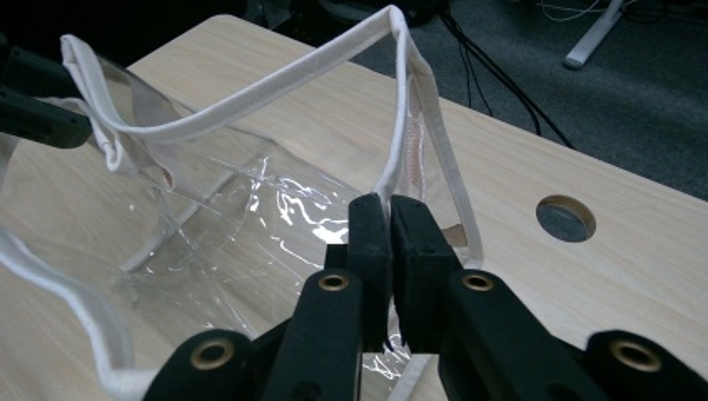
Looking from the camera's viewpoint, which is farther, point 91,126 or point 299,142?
point 299,142

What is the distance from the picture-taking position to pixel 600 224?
316 millimetres

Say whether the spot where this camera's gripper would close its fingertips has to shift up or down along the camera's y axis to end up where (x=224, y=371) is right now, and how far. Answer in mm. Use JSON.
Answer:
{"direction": "down", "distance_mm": 18}

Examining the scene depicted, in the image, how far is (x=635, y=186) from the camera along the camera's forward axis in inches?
13.28

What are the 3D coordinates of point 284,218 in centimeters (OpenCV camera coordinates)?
(-6.3, 1.7, 33.4)

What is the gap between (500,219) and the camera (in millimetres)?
325

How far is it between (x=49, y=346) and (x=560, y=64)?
171.6 cm

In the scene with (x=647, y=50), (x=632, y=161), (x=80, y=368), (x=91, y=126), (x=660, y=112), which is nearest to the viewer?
(x=91, y=126)

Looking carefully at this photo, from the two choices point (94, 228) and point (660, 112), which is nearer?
point (94, 228)

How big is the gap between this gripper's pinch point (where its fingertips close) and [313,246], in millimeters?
212

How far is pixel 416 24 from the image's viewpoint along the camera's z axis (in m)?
1.640

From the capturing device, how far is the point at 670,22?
5.163 ft

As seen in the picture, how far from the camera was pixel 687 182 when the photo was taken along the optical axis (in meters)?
1.104

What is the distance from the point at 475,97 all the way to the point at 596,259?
3.868 ft

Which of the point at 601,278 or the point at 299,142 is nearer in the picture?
the point at 601,278

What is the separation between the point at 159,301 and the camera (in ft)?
0.971

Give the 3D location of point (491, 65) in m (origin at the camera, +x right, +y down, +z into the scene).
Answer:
(0.561, -0.543, 1.465)

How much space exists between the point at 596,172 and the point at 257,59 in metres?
0.421

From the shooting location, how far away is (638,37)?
4.992 ft

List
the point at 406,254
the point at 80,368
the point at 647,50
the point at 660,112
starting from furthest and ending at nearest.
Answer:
the point at 647,50 > the point at 660,112 > the point at 80,368 > the point at 406,254

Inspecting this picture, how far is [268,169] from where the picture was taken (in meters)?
0.368

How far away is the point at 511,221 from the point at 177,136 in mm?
275

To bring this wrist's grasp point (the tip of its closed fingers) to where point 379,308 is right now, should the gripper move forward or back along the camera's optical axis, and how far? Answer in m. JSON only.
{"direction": "back", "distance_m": 0.035}

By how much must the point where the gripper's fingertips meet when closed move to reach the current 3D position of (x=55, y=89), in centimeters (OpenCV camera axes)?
(-16.9, -6.6, 8.2)

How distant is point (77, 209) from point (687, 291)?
53.9 centimetres

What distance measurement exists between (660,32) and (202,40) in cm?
189.4

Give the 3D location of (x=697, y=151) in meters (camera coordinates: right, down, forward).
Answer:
(1.114, -0.158, 1.169)
